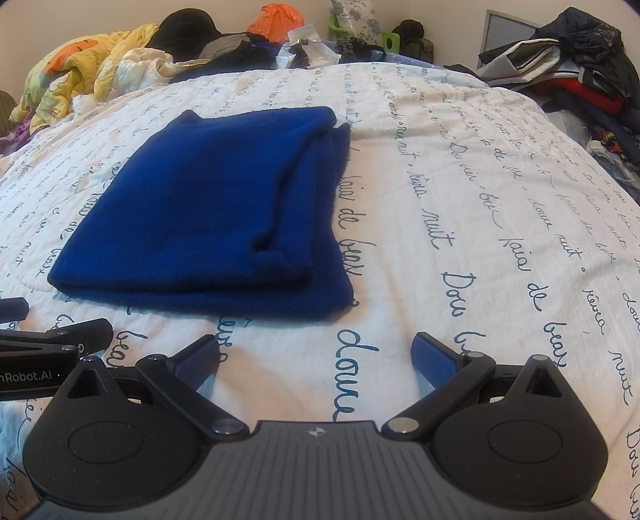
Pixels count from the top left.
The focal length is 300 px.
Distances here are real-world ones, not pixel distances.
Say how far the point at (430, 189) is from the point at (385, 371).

The vector from the point at (430, 189) to the point at (385, 371) has a length of 18.4 cm.

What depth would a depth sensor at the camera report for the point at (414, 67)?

Measured from the camera, the point at (414, 67) is 65.5 cm away.

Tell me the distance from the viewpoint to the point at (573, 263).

The camera is separated from the point at (573, 263) by 18.9 cm.

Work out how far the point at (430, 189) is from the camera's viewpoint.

The point at (430, 189) lies at roughly 25.8 cm from the camera.

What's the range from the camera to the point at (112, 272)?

Measured from the camera, the point at (112, 272) is 16.7 cm away.

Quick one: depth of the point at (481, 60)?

The scene depth at the point at (481, 60) is 154.3 cm.

